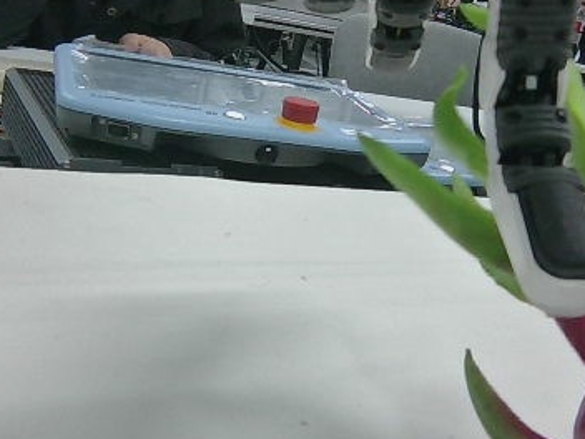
Of the spot at pixel (10,225) and the spot at pixel (193,406), the one in front from the camera's view is the spot at pixel (193,406).
Of the spot at pixel (67,190) and the spot at pixel (65,325), the one in front from the camera's view is the spot at pixel (65,325).
Of the spot at pixel (80,350) and the spot at pixel (290,303), the one in front from the camera's view is the spot at pixel (80,350).
The spot at pixel (122,301) lies at roughly 32.4 cm from the camera.
The vector from the spot at pixel (65,325) to the spot at pixel (10,225) has a length of 8.8 cm.
